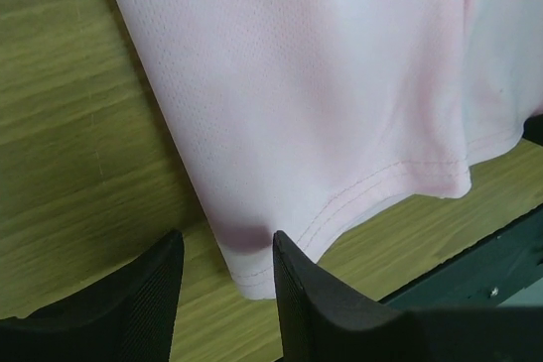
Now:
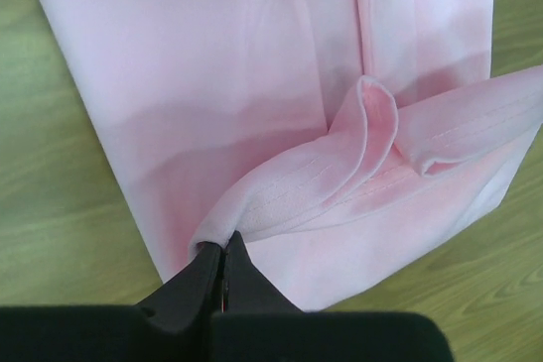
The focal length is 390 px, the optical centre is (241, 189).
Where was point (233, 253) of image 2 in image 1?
on the gripper
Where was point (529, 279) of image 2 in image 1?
out of view
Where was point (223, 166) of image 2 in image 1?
out of view
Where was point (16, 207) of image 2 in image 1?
out of view
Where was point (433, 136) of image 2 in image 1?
out of view
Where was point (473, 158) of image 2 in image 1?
out of view
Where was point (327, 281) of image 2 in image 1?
out of view
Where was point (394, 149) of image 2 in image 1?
out of view
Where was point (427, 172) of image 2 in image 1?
out of view
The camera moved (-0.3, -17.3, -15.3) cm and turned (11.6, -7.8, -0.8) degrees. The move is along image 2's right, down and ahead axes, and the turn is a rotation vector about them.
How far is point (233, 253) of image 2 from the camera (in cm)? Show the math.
In image 1: it moves with the camera, so can't triangulate
Depth by eye ≈ 11.5 cm
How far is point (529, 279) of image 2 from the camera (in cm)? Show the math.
In image 1: out of view, so can't triangulate
Depth by eye ≈ 35.1 cm
